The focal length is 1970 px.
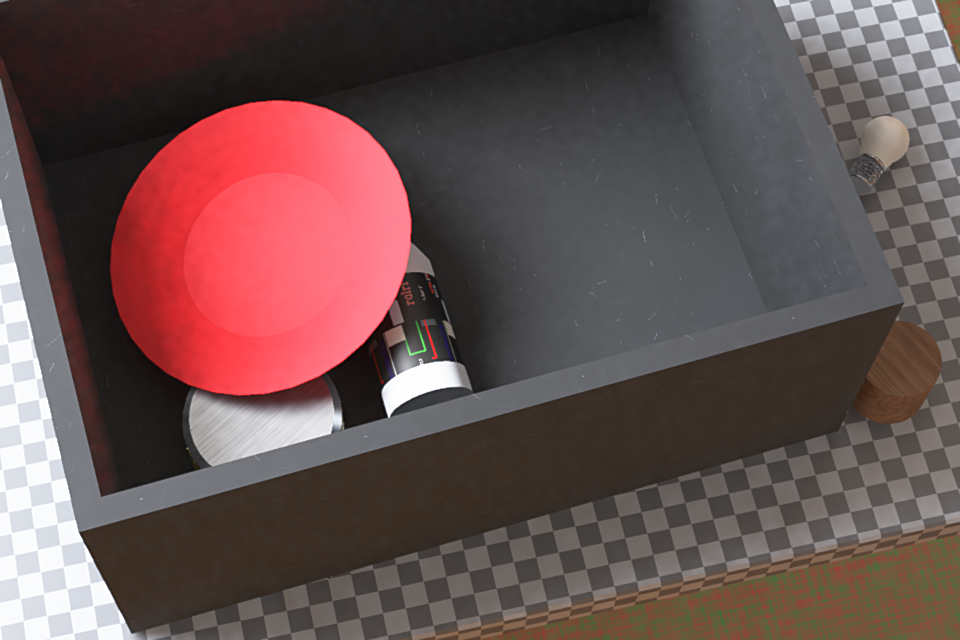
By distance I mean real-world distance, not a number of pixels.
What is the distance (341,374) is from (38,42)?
24.3cm

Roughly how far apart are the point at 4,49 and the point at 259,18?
138 millimetres

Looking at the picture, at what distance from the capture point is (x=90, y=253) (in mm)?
1126

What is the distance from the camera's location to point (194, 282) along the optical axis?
1.09 m

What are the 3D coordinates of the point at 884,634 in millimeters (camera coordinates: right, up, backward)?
(366, -285, -1784)

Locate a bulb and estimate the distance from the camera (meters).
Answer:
(878,151), 1.142 meters

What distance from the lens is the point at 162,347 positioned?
1.06 metres

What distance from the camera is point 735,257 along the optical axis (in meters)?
1.13

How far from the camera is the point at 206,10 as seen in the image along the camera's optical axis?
1.06 m

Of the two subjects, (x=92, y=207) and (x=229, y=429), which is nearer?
(x=229, y=429)

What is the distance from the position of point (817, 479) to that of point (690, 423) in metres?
0.12

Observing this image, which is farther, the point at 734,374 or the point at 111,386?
the point at 111,386

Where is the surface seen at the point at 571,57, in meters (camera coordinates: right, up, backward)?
(0.055, 0.158, -1.187)

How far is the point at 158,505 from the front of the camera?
2.919 ft

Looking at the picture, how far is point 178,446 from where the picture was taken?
1.08 meters

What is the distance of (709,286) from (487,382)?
141 mm

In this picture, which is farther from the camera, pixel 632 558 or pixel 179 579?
pixel 632 558

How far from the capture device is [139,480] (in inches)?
42.15
